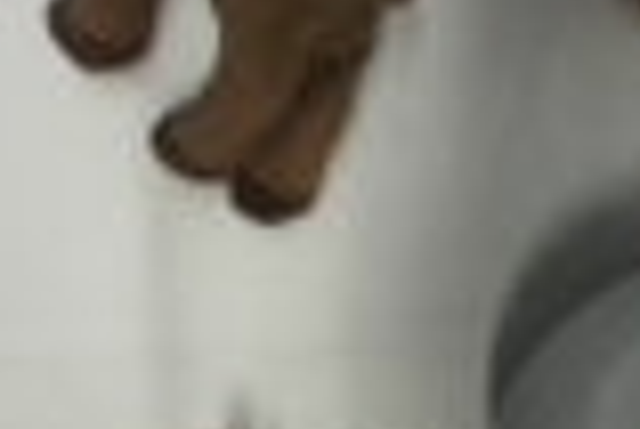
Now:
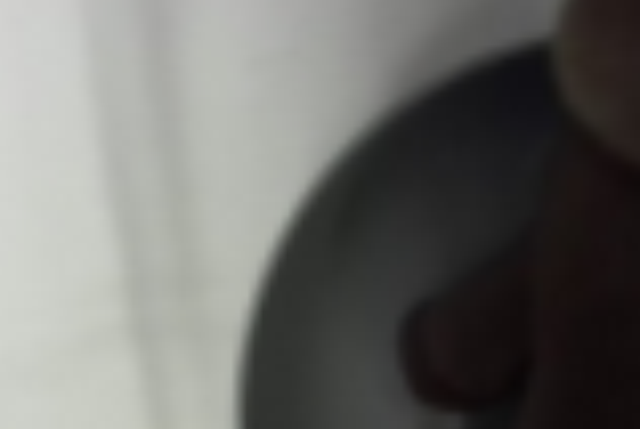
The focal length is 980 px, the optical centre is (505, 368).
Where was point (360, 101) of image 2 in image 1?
[573, 213]
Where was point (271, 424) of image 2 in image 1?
out of view
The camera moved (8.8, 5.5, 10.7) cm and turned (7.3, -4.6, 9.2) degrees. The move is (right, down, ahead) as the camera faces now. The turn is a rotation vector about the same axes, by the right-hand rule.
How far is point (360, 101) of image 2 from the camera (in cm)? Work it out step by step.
Match in image 1: (573, 213)
Lens distortion: small
Without the rotation = (573, 213) rotated by (-7.3, 4.6, -9.2) degrees = (635, 323)
Parallax in x = 635 - 360 = 275 px
Pixels from centre = 635 - 505 = 130 px
Depth = (focal length · move right - pixels from centre · move ahead) / parallax = (980 · 8.8 - 130 · 10.7) / 275 = (8624 - 1391) / 275 = 7233 / 275 = 26.3 cm
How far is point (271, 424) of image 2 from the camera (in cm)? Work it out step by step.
Match in image 1: out of view, so can't triangulate
Depth by eye ≈ 22.9 cm
